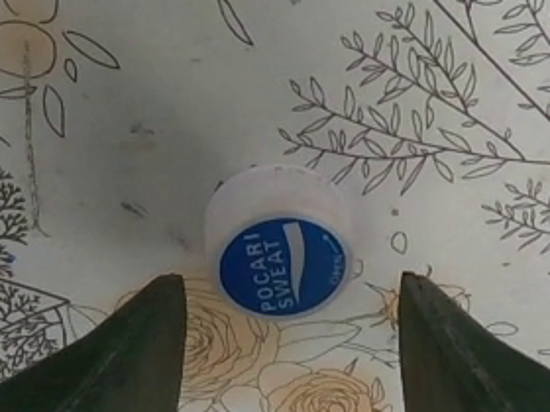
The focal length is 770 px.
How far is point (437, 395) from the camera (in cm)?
10.7
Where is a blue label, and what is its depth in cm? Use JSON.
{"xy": [283, 263], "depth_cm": 15.1}
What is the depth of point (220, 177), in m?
0.155
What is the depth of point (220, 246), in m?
0.153
